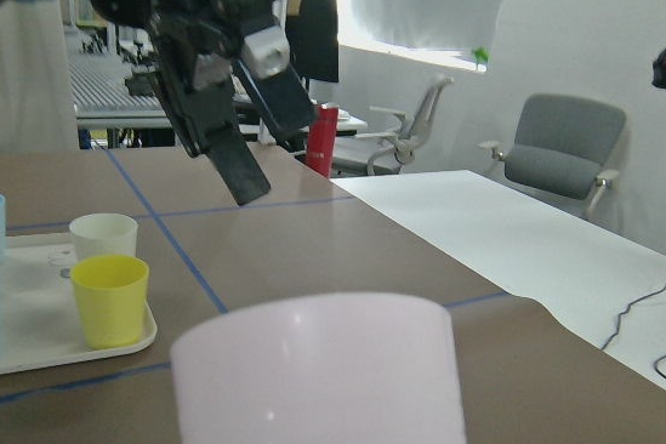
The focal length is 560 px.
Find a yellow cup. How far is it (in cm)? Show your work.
Pixel: (103, 292)
Opposite edges: (109, 255), (109, 347)
Apparent size = 347 - 255 = 92 px
Physical size ~ 9.7 cm
Depth = focal length * physical size / apparent size = 560 * 9.7 / 92 = 59.0 cm
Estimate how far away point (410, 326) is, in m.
0.13
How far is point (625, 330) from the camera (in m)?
0.95
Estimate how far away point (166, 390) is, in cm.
54.6
